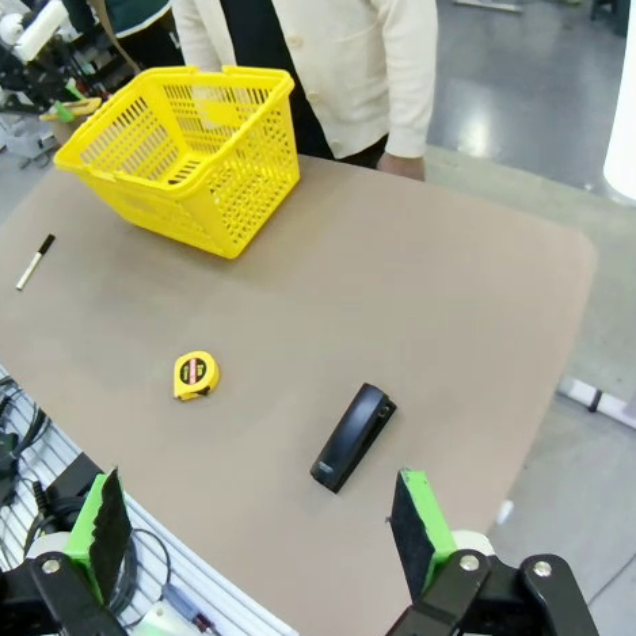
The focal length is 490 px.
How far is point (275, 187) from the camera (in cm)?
72.0
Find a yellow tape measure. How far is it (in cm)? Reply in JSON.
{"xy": [197, 374], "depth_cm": 62.9}
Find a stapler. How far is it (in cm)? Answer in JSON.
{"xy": [372, 408], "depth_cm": 48.9}
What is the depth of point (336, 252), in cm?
67.5
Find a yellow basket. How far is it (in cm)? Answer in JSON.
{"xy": [189, 151], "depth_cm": 90.6}
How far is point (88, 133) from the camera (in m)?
0.767
